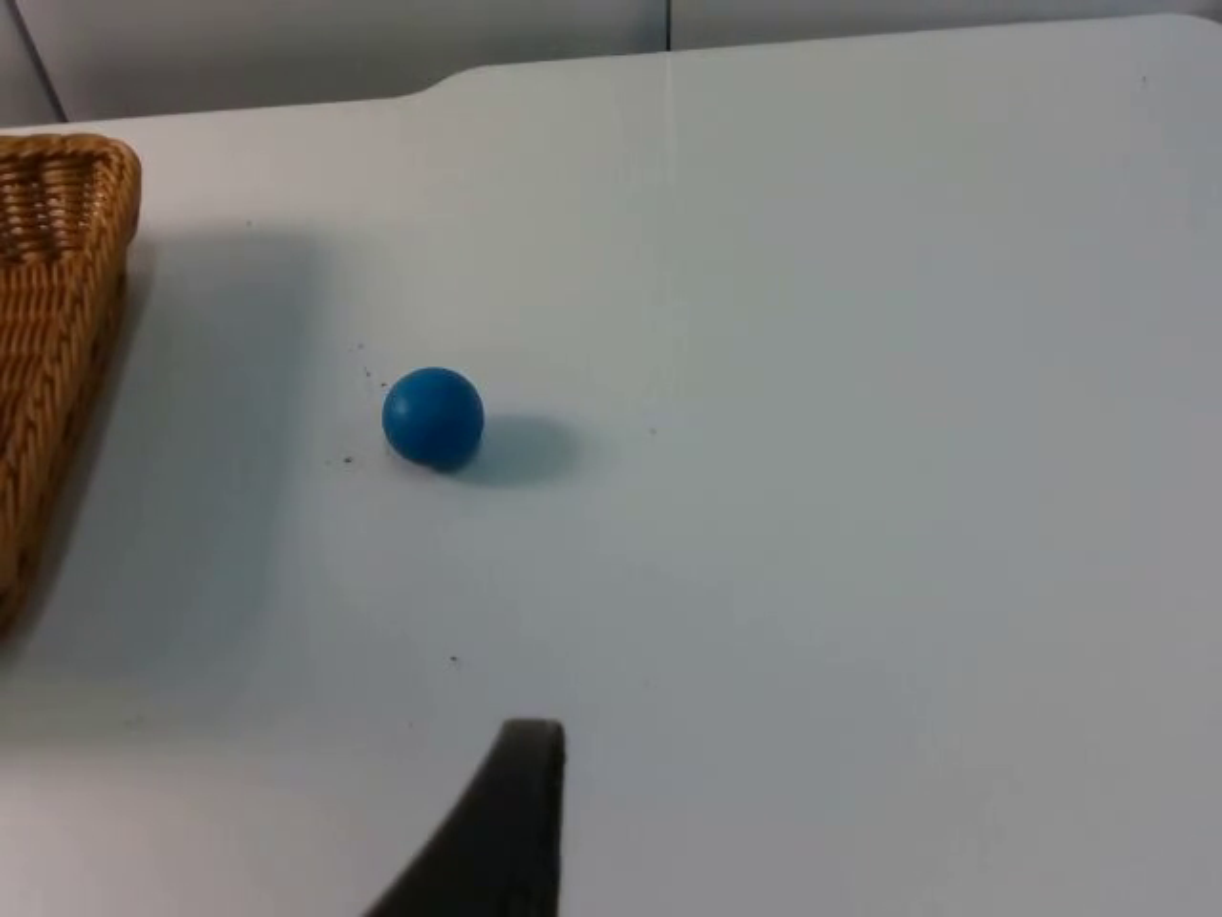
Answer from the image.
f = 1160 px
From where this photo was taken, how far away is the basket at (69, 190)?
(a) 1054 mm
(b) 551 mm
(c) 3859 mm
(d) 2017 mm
b
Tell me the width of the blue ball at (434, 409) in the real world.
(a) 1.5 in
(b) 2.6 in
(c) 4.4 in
a
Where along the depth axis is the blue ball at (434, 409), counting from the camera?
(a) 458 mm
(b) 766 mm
a
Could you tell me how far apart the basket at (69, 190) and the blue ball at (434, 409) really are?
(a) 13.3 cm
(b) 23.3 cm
b
